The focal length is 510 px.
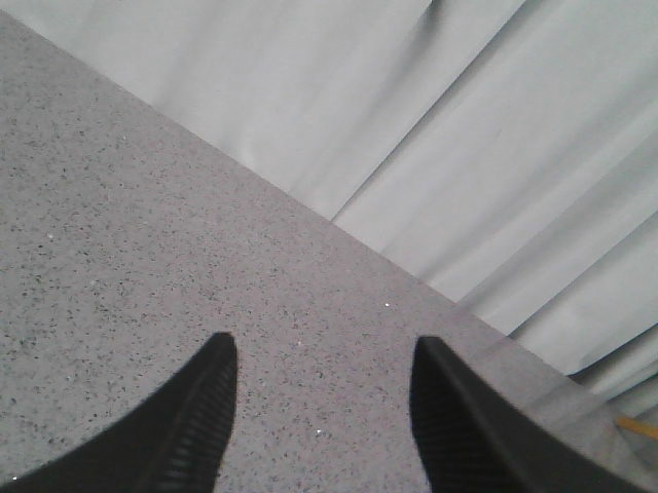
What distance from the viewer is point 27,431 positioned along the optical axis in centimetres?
25.9

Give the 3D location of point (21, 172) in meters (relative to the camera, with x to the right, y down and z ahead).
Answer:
(-0.224, -0.039, 0.372)

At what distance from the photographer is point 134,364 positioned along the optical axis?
327mm

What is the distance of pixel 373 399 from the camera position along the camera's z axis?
475 millimetres

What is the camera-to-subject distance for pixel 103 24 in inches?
19.73

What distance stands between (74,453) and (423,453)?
64 millimetres

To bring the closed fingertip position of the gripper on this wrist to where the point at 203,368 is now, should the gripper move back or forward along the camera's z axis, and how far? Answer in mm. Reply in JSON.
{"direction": "back", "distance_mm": 24}

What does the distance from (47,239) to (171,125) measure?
244mm

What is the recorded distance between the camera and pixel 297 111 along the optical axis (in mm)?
580

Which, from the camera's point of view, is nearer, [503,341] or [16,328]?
[16,328]

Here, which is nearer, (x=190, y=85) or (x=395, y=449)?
(x=395, y=449)

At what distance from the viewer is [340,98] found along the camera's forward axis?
1.882 ft

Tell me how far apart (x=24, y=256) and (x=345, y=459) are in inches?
10.78

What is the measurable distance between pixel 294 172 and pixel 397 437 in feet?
1.066

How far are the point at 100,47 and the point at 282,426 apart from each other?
16.02 inches

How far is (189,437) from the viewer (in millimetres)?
73

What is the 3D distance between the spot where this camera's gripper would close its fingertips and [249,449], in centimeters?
26.2

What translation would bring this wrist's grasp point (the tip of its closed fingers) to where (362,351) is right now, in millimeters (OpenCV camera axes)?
(33, 95, 398)

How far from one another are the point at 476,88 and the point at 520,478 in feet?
1.850

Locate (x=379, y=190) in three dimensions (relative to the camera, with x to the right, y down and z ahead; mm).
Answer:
(64, -46, 651)

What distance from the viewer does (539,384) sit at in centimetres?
78.9

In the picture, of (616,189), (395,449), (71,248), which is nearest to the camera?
(71,248)

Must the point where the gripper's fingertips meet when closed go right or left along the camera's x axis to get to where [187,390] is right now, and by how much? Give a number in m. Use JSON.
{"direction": "left", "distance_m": 0.023}

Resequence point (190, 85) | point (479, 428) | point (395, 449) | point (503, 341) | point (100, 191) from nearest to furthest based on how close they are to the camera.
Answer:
point (479, 428)
point (100, 191)
point (395, 449)
point (190, 85)
point (503, 341)

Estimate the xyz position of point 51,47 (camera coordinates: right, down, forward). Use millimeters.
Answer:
(-273, -175, 502)

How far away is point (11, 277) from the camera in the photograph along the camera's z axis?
1.017 ft

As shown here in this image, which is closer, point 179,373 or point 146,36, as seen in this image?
point 179,373
